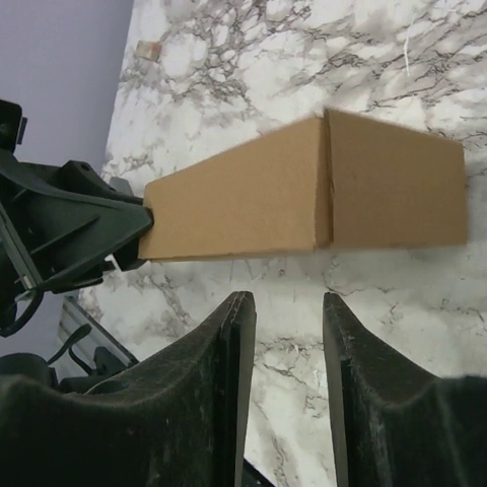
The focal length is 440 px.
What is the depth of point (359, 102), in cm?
29.5
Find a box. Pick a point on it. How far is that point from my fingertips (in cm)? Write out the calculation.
Where the fingertips would meet: pixel (287, 302), depth ≈ 14.9 cm
Box: pixel (346, 182), depth ≈ 16.1 cm
Forward = object depth − fingertip depth = 16.1 − 14.9 = 1.2 cm
Right of the fingertips ≈ 2.1 cm
Down from the fingertips ≈ -4.2 cm
Straight-line distance = √(forward² + right² + down²) = √(1.2² + 2.1² + (-4.2)²) = 4.8 cm
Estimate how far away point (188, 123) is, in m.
0.47
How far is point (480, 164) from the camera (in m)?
0.23
